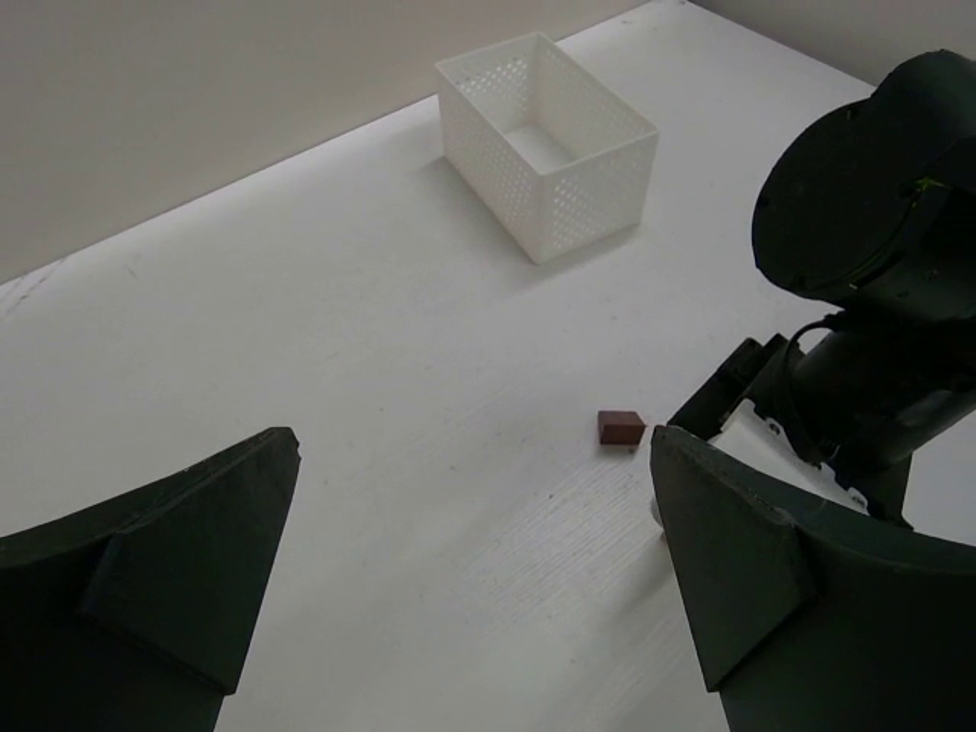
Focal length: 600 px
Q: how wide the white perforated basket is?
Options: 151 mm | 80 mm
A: 151 mm
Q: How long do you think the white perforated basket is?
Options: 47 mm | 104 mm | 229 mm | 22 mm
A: 229 mm
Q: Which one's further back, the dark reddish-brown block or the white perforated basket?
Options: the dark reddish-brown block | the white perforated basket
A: the white perforated basket
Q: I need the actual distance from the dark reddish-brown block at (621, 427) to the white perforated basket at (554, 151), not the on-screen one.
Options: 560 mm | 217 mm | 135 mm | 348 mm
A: 348 mm
